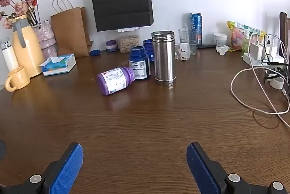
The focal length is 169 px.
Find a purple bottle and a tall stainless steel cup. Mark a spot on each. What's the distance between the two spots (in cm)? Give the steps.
Purple bottle: pixel (114, 81), depth ≈ 44.6 cm
Tall stainless steel cup: pixel (164, 57), depth ≈ 43.9 cm
Difference across the image ≈ 14.7 cm
Depth difference = 44.6 - 43.9 = 0.7 cm
Distance = √(difference across the image² + depth difference²) = √(14.7² + 0.7²) = 14.7 cm
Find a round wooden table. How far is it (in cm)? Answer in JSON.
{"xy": [151, 126], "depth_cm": 35.0}
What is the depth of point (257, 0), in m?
0.59
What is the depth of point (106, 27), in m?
0.70
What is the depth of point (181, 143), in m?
0.30
